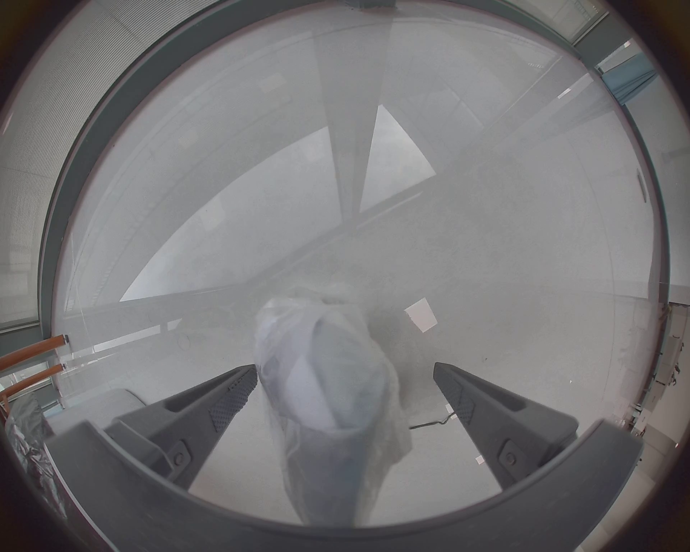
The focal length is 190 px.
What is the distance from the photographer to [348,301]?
0.12 metres
